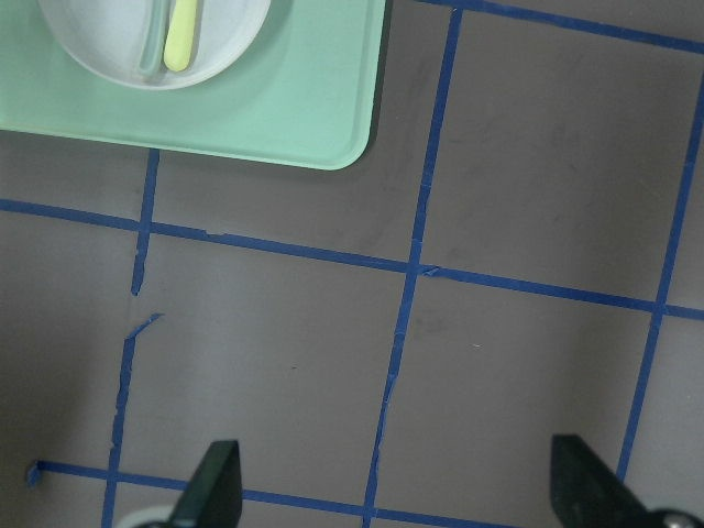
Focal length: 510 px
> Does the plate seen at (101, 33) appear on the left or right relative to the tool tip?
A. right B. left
B
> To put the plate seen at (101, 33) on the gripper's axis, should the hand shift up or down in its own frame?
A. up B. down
A
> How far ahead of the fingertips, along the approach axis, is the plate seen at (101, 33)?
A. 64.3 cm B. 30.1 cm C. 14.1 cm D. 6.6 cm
B
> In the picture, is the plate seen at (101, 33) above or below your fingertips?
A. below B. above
B
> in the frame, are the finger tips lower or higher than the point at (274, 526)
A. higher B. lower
A
